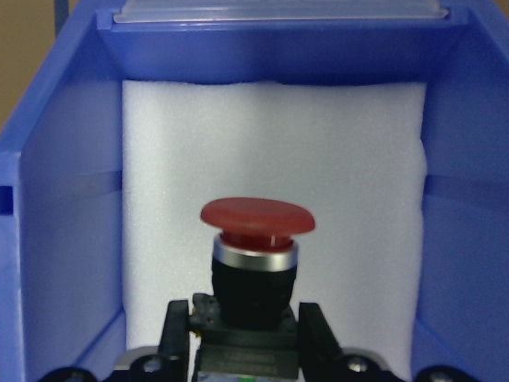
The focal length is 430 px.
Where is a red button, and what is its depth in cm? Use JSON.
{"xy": [254, 223], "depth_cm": 14.6}
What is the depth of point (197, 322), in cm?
14.0
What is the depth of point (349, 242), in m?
0.253
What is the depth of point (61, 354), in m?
0.194
